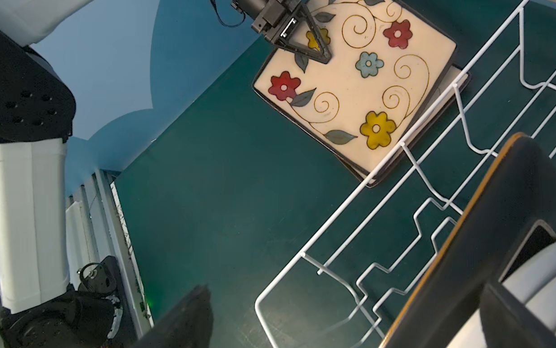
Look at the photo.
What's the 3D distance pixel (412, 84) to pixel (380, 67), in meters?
0.048
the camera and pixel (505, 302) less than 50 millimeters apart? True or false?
false
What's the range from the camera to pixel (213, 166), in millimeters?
589
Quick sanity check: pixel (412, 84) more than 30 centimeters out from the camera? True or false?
true
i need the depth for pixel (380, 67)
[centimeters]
37.7
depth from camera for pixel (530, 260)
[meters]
0.157
